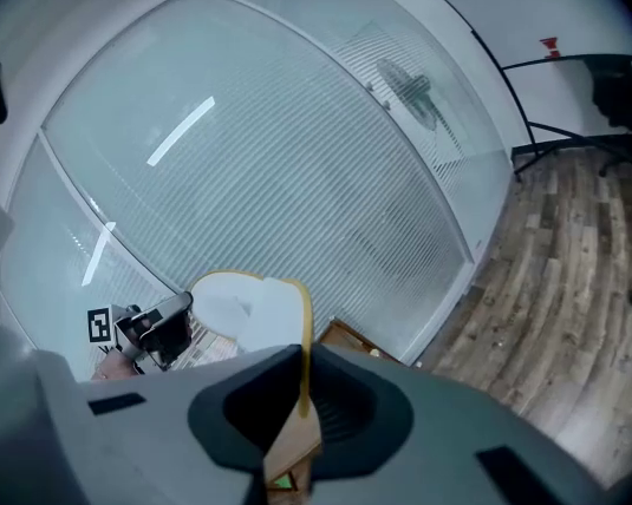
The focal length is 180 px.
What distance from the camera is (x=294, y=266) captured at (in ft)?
2.102

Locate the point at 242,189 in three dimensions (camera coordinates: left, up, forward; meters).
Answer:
(0.241, 0.214, 0.549)

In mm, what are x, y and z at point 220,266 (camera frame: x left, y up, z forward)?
(328, -45, 559)

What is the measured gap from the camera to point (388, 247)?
752 millimetres

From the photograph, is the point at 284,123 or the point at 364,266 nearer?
the point at 284,123

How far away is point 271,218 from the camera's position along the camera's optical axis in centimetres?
59.2

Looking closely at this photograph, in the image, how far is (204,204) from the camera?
1.696 feet

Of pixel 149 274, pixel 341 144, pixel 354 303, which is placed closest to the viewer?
pixel 149 274

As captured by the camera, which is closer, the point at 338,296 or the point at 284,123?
the point at 284,123

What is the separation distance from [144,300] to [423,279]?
125.0cm

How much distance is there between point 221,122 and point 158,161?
0.833ft

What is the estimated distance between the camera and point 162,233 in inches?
18.97

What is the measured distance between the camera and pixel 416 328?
89.7cm

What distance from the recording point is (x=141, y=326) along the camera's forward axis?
181mm

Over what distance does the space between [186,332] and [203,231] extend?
38.7 cm

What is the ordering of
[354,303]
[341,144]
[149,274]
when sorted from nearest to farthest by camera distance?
[149,274] → [341,144] → [354,303]

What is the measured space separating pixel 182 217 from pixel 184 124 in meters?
0.334

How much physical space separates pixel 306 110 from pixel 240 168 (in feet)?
1.087

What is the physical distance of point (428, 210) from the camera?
79.8 cm

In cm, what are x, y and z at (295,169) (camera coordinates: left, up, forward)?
(6.7, 29.3, 59.2)

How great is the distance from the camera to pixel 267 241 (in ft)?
1.964

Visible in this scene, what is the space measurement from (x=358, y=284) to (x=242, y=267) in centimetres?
46.6

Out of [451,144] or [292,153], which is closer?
[292,153]
